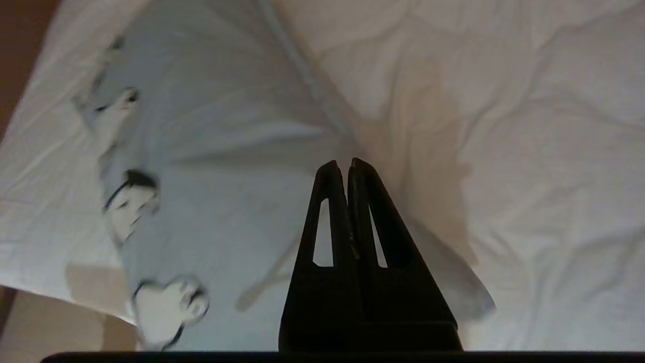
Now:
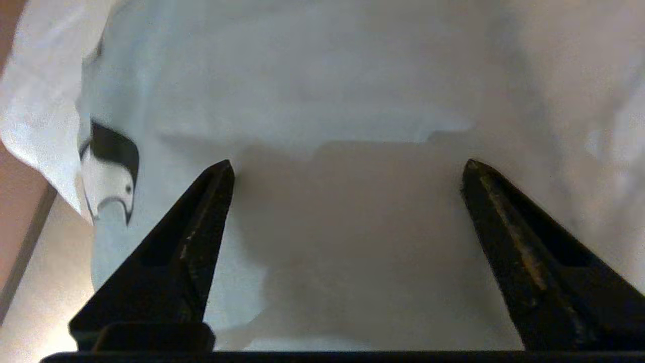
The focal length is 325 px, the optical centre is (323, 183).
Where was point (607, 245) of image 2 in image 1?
[405, 180]
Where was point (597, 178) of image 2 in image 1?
[390, 150]
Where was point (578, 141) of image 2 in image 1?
[377, 136]
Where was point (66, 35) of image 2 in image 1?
[36, 173]
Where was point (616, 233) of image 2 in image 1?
[407, 173]
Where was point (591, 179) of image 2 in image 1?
[388, 152]
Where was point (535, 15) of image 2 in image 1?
[339, 84]
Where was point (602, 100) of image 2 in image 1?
[380, 114]
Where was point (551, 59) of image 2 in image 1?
[353, 102]
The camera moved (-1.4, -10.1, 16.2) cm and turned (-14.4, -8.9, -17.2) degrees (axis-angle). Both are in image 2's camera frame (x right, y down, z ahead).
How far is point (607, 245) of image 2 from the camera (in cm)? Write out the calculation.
Match in image 1: (405, 180)
Lens distortion: small
Without the rotation = (405, 180) rotated by (14.4, 8.9, 17.2) degrees = (473, 130)
Shift in x = 473 − 607 = -134 px
Pixels from centre = 473 − 323 = 150 px
Depth = (focal length × move right − pixels from centre × move ahead) / shift = (325 × (-1.4) − 150 × 16.2) / (-134) = (-455 − 2430) / (-134) = -2885 / (-134) = 21.5 cm
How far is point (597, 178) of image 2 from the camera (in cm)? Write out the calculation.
Match in image 1: (390, 150)
Lens distortion: small
Without the rotation = (390, 150) rotated by (14.4, 8.9, 17.2) degrees = (470, 93)
Shift in x = 470 − 597 = -127 px
Pixels from centre = 470 − 323 = 147 px
Depth = (focal length × move right − pixels from centre × move ahead) / shift = (325 × (-1.4) − 147 × 16.2) / (-127) = (-455 − 2381.4) / (-127) = -2836.4 / (-127) = 22.3 cm
